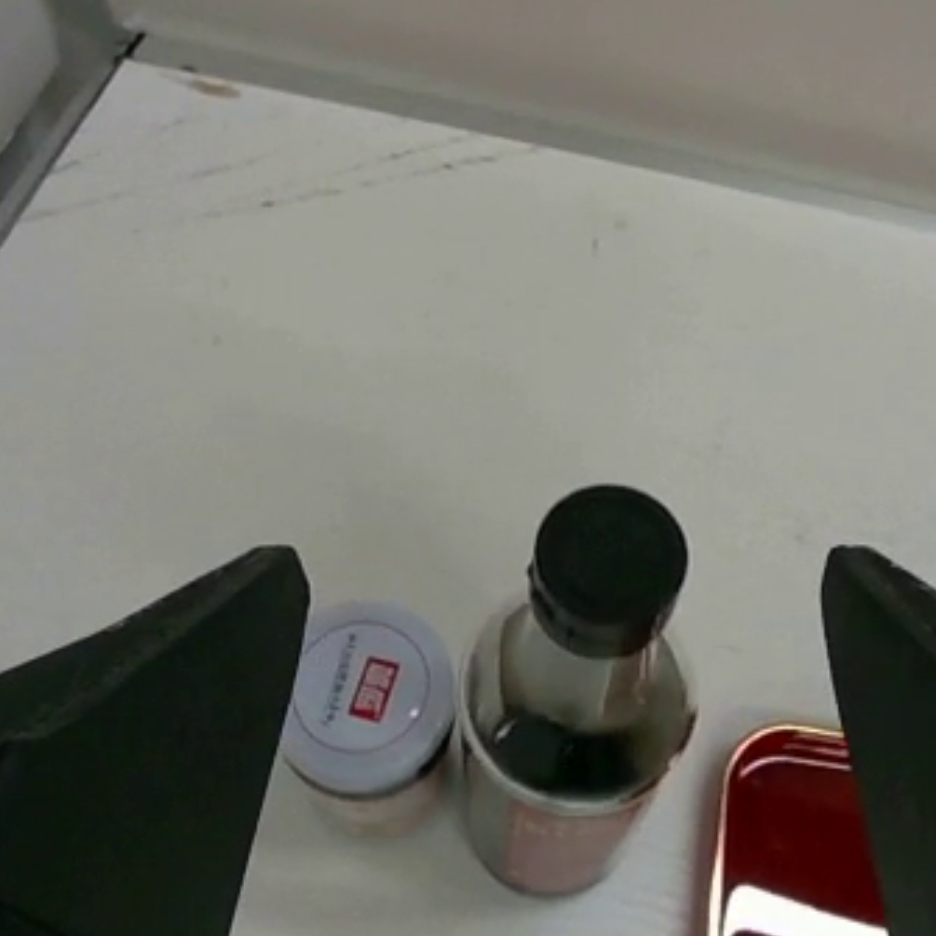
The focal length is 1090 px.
<question>Which is nearer the gripper: the red logo @ column 370, row 702, or the tall bottle @ column 574, row 685?</question>
<answer>The tall bottle sits closer.</answer>
